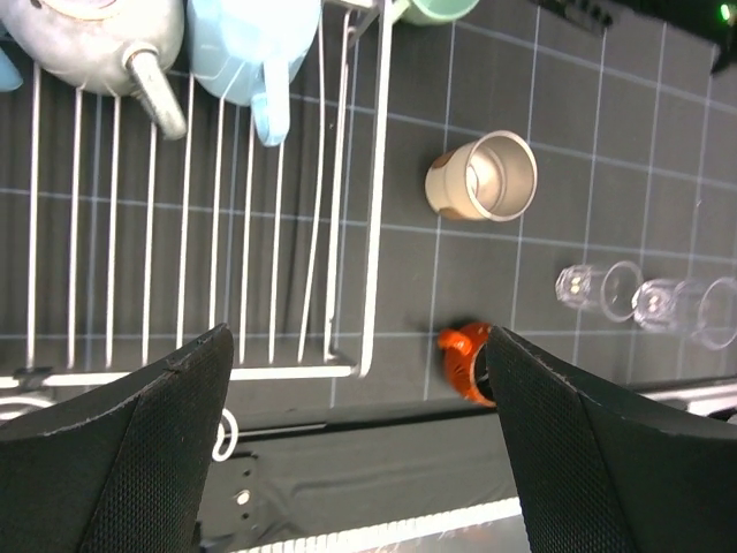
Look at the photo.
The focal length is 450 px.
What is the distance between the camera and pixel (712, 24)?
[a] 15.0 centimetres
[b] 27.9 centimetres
[b] 27.9 centimetres
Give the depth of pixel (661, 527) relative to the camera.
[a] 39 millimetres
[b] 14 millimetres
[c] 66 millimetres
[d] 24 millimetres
[c] 66 millimetres
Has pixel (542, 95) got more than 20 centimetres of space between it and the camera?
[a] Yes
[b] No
[a] Yes
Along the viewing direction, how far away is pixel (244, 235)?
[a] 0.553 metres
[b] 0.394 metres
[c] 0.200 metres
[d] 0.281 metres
[b] 0.394 metres
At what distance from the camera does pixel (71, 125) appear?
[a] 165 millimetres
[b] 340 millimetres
[b] 340 millimetres
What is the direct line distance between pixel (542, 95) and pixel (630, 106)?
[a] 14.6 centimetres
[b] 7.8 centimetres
[a] 14.6 centimetres
